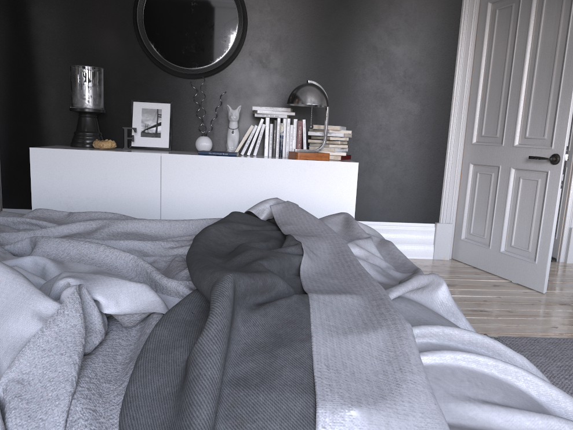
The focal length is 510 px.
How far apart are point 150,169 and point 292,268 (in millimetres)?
2639

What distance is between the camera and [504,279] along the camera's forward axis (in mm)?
4133

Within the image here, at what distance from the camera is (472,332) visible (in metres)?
1.11

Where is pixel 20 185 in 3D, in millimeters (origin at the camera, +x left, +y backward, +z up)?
(2250, -4362, 245)

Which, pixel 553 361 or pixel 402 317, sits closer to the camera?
pixel 402 317

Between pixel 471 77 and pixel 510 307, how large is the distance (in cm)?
213

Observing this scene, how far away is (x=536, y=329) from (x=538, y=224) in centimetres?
108

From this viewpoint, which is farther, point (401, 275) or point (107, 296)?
point (401, 275)

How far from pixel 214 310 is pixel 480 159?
4029 mm

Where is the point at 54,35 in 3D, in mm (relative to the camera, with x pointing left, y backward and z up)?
(1873, -4194, 1447)

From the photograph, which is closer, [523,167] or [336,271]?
[336,271]

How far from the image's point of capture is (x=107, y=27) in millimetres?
4218

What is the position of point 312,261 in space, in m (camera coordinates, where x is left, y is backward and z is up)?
(-0.08, -1.54, -0.14)

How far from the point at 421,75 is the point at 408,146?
61 centimetres

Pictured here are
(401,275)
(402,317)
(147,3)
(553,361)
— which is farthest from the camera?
(147,3)

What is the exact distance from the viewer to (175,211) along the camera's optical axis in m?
3.85

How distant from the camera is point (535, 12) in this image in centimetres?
390

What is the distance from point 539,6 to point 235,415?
13.4 ft

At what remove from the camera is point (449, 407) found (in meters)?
0.86

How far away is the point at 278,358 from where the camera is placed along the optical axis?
0.88 metres

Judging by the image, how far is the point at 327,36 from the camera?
4.38m

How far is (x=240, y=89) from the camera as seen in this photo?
4.38 metres

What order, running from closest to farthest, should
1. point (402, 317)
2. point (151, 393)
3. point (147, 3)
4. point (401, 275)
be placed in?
point (151, 393), point (402, 317), point (401, 275), point (147, 3)
